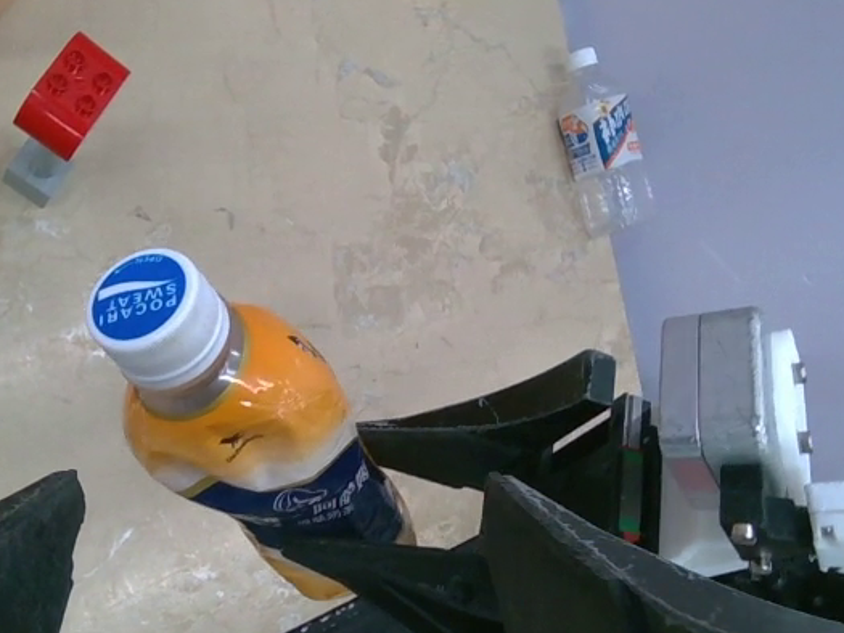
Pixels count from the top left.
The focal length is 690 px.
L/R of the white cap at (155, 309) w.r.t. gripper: left
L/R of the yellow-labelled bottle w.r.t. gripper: left
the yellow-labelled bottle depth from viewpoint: 18.3 cm
